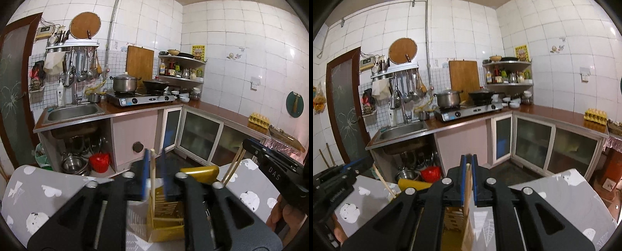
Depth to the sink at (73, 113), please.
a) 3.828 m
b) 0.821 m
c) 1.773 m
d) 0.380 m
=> b
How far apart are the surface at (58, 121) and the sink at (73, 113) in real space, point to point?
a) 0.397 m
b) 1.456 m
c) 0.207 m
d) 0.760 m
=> c
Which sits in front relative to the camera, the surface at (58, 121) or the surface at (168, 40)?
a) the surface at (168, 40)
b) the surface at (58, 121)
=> b
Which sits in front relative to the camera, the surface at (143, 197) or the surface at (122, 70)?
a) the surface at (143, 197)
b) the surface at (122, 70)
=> a
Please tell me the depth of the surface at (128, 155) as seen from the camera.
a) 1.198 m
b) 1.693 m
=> a
